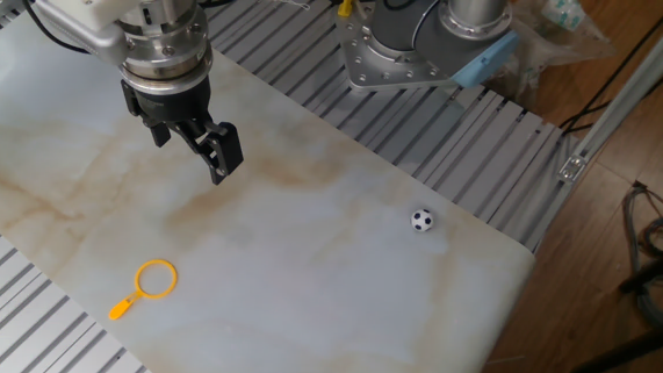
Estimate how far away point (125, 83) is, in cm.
57.5
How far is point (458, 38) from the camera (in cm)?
84.0
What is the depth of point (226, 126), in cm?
54.3
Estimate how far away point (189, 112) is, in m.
0.53
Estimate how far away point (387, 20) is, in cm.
95.1
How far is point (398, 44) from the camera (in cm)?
97.9
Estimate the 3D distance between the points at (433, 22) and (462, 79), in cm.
10.6
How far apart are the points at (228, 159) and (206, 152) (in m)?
0.03
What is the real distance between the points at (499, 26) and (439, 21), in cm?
9.3
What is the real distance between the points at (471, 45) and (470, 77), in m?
0.05
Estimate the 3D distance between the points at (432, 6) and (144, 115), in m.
0.54
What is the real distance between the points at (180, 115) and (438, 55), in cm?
54.2
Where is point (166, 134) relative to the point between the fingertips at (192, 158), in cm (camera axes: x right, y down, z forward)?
-3.2, -3.0, 0.7
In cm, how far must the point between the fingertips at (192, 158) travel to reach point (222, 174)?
6.1
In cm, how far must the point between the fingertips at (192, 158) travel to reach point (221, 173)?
6.2
